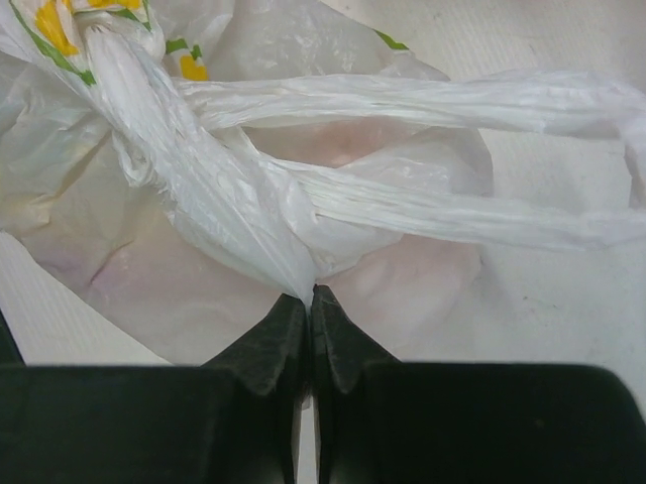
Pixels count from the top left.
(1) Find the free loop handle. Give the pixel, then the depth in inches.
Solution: 548,101, 5.1 inches
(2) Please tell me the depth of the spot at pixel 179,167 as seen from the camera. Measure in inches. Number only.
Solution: 4.8
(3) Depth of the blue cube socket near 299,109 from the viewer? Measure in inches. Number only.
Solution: no blue cube socket in view
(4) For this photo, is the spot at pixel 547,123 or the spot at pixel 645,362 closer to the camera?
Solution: spot at pixel 547,123
